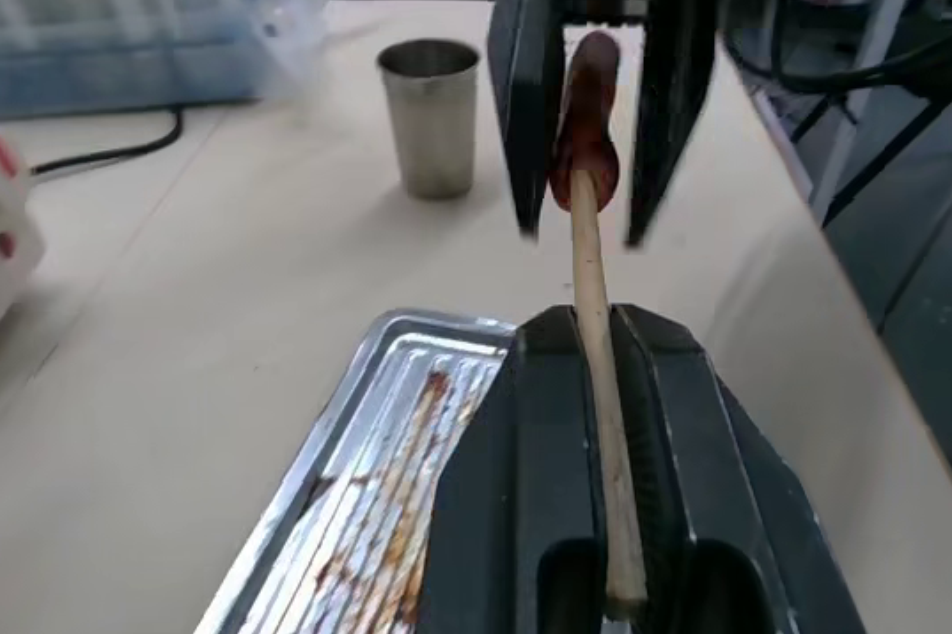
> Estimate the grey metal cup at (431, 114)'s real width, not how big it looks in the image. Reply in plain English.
Close to 51 mm.
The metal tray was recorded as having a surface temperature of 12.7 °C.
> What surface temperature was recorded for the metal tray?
The recorded surface temperature of the metal tray was 12.7 °C.
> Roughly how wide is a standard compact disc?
A standard compact disc is about 12 centimetres across.
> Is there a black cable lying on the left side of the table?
Yes, a black cable lies on the table at the left.
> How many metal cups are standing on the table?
One cup
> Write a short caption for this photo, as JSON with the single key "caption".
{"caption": "A black gripper holding a wooden stick with a reddish-brown end above a pale table"}
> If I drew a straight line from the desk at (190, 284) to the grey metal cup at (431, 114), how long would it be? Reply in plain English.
Approximately 163 mm.
